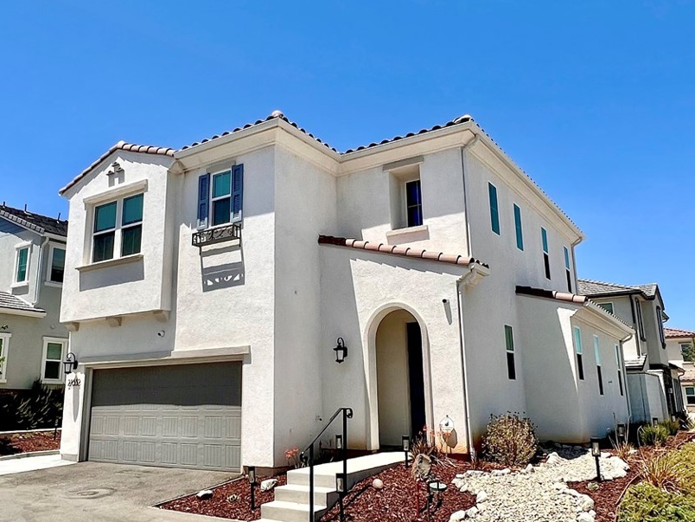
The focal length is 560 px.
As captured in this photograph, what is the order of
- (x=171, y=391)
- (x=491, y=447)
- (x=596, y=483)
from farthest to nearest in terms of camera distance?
(x=171, y=391), (x=491, y=447), (x=596, y=483)

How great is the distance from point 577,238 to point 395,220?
11319 millimetres

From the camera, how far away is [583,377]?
1415 centimetres

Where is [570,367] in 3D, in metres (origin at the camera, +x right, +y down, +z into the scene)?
(5.38, 2.56, 13.56)

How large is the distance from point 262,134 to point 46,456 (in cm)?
1065

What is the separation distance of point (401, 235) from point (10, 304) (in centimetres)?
1525

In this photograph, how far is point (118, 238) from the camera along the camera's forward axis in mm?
14130

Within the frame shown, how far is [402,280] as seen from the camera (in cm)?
1198

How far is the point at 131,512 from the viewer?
8922 mm

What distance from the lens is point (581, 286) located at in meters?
30.4

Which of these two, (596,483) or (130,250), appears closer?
(596,483)

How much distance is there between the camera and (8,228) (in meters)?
22.5

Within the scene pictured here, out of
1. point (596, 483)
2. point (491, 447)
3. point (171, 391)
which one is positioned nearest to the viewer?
point (596, 483)

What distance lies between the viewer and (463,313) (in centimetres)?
1145

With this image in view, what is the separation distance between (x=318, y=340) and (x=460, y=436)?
3.73 m

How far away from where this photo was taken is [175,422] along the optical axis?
1278cm

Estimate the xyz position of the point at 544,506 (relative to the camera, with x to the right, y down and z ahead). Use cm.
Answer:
(277, 346, 787)

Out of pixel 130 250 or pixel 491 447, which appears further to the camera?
pixel 130 250

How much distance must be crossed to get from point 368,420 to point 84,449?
7610 millimetres

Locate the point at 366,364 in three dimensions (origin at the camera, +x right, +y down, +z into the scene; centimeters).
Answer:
(39, 222, 1192)

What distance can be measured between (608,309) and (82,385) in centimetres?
2430

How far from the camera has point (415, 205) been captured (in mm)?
13839

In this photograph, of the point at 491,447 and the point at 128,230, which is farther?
the point at 128,230
